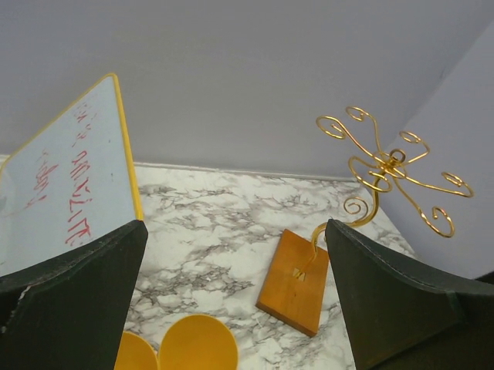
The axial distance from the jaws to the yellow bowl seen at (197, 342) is 6 millimeters.
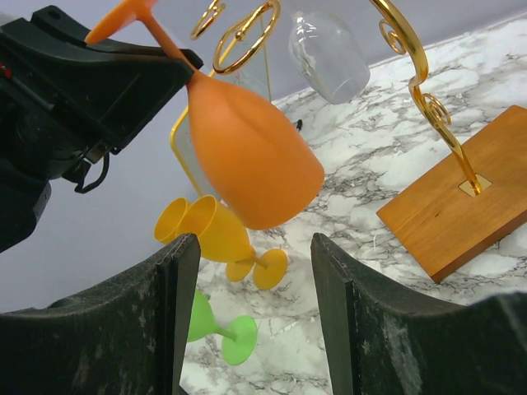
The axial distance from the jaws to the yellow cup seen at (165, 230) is 223 millimeters.
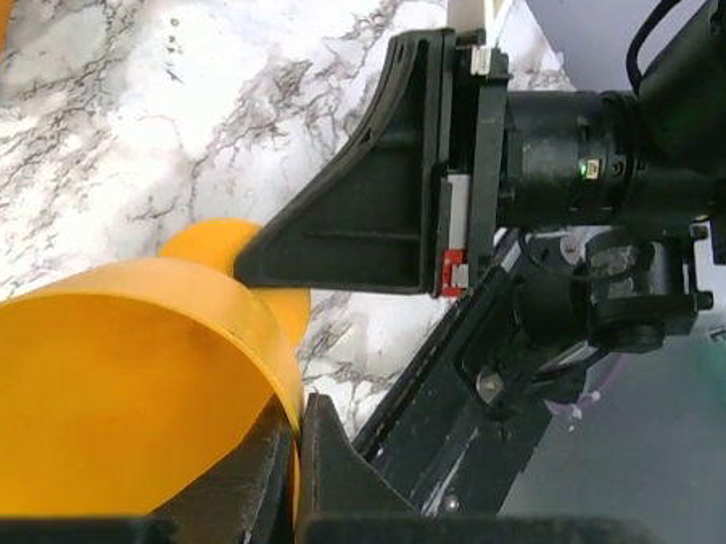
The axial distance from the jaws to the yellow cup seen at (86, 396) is 12 millimeters.
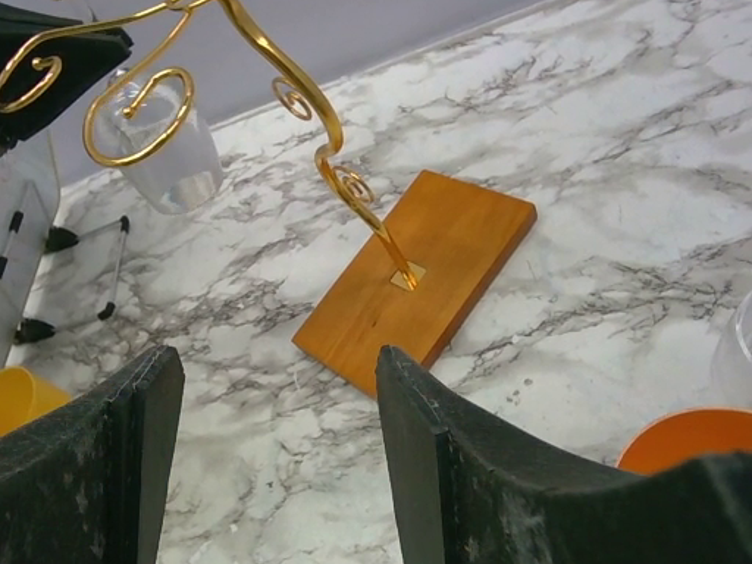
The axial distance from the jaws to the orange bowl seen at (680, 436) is 22 millimeters.
